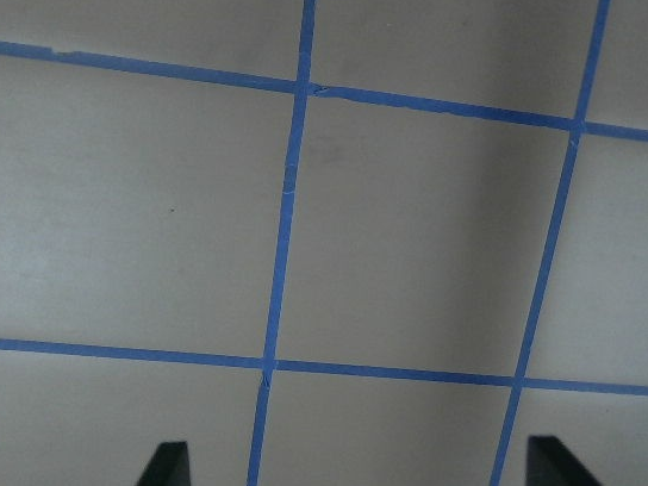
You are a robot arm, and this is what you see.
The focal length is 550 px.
Please report the distance between the lens and the surface at (499, 262). Answer in m. Return JSON. -> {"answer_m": 0.501}
Please report the distance between the lens and the surface at (113, 112). Answer in m. Return JSON. -> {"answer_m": 0.433}
Please report the distance between the lens and the surface at (6, 25). Answer in m. Return JSON. -> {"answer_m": 0.410}
Please report the distance between the lens and the surface at (494, 286). Answer in m. Return JSON. -> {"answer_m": 0.505}
Please report the distance between the lens and the surface at (301, 450). Answer in m. Return JSON. -> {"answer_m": 0.519}
